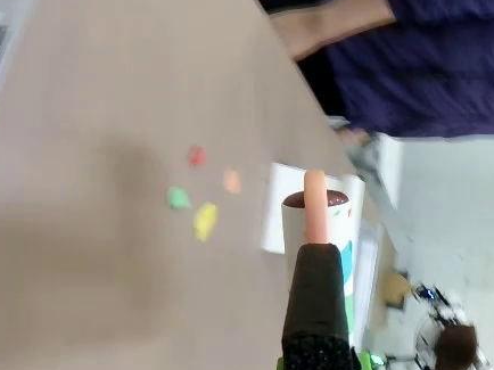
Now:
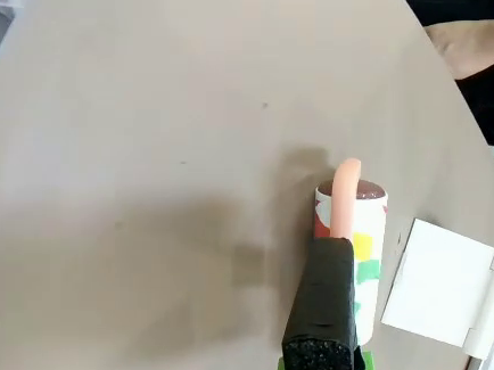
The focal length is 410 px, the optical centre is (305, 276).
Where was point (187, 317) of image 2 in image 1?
[137, 225]
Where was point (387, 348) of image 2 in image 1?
[268, 274]
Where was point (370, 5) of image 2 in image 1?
[234, 6]
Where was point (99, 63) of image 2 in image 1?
[88, 41]
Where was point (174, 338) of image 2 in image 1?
[130, 242]
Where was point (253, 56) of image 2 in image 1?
[168, 42]
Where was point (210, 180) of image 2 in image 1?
[147, 125]
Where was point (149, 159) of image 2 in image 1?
[114, 108]
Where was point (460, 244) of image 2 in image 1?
hidden
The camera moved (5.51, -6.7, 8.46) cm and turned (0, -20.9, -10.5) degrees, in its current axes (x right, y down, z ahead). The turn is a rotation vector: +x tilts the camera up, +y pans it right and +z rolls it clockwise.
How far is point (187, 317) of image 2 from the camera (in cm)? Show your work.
Match in image 1: (137, 225)
Lens distortion: too large to triangulate
Depth ~ 20.5 cm
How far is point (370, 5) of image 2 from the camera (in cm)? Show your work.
Match in image 1: (234, 6)
Lens distortion: too large to triangulate
Depth ~ 23.1 cm
